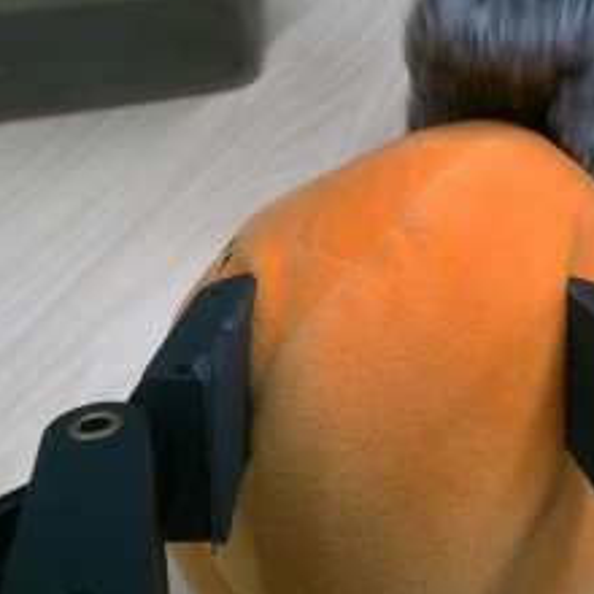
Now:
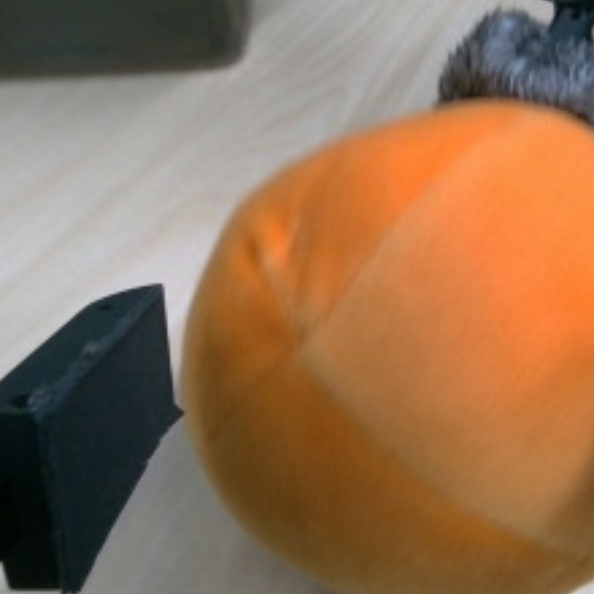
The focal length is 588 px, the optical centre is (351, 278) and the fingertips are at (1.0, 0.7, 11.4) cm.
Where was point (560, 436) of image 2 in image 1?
[484, 496]
